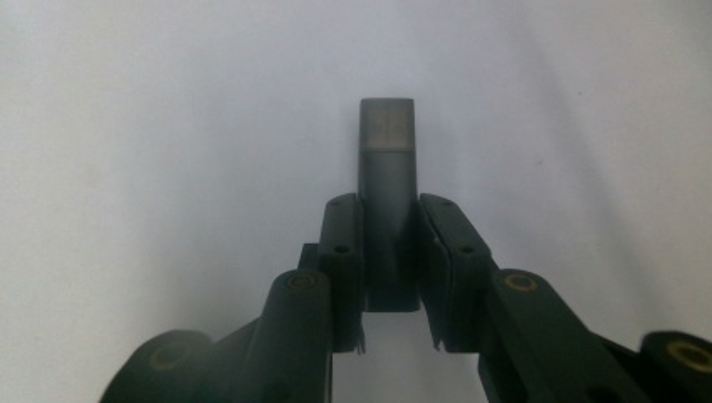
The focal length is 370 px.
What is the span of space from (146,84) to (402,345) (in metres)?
0.132

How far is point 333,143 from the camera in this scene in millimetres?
128

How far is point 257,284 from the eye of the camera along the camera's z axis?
0.125m

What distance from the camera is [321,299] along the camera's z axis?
6.4 centimetres

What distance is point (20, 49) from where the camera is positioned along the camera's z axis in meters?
0.141

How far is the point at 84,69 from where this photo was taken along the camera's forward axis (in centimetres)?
13.9

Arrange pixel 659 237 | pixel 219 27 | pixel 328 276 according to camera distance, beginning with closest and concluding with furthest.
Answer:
pixel 328 276 → pixel 659 237 → pixel 219 27

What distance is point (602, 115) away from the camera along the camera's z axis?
0.121 meters

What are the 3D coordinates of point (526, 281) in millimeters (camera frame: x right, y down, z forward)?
(32, 15, 68)

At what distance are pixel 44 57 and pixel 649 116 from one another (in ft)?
0.722

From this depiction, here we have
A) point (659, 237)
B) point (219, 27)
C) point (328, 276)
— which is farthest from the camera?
point (219, 27)

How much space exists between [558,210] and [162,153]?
0.457 feet

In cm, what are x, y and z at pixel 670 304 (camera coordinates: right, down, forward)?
(9.9, 3.2, 11.3)

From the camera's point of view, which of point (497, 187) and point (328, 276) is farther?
point (497, 187)

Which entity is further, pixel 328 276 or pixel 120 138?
pixel 120 138

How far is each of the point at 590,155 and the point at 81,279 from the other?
18.2 cm

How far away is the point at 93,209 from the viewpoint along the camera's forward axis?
0.132m

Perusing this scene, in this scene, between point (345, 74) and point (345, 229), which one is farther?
point (345, 74)

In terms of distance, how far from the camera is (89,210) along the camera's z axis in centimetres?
13.2

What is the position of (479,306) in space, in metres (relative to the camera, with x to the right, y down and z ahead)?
(0.025, 0.021, 0.072)

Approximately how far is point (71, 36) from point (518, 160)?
173mm

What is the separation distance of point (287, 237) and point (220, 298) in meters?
0.031

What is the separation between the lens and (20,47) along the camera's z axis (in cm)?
14.1
